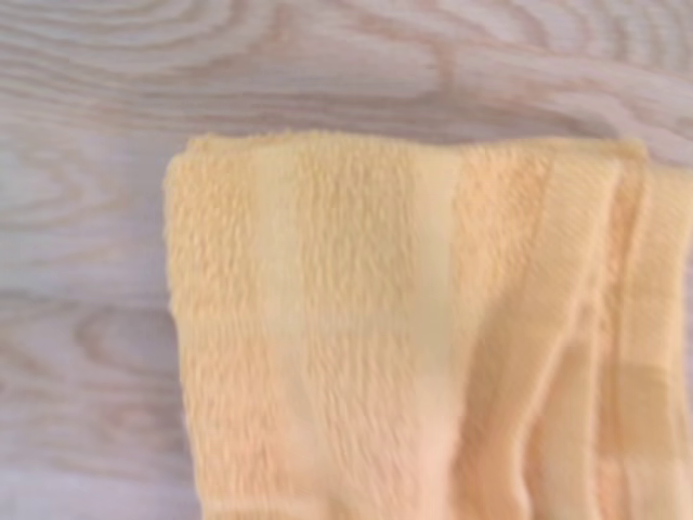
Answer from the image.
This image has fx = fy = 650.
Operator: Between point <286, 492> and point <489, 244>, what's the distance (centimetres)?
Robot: 9.6
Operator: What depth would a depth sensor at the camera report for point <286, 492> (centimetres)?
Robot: 19.1
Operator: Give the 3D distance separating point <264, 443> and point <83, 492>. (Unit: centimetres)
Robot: 6.3
